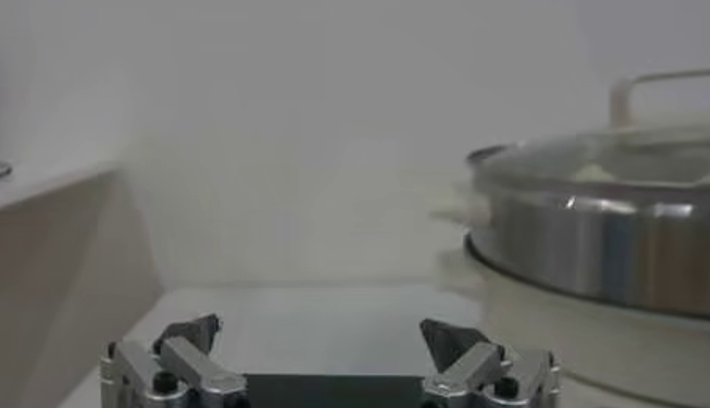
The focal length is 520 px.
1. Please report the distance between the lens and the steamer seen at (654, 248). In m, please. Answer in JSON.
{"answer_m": 0.298}
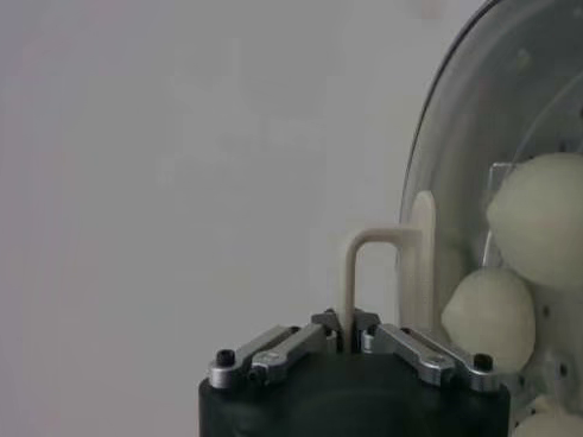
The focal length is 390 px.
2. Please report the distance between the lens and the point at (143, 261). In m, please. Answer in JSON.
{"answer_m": 0.535}
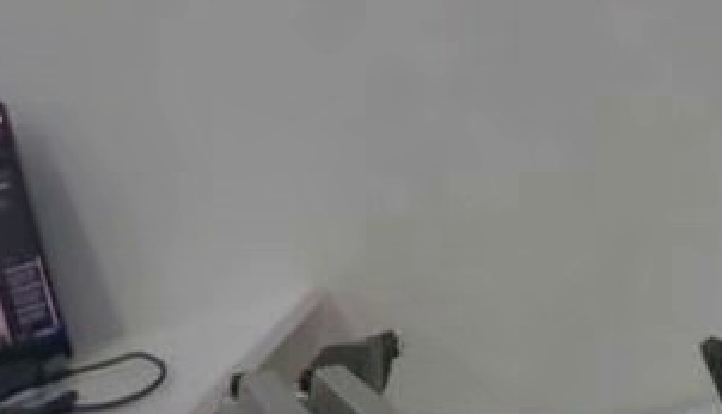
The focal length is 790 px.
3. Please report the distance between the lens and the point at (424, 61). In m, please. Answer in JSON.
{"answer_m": 0.714}
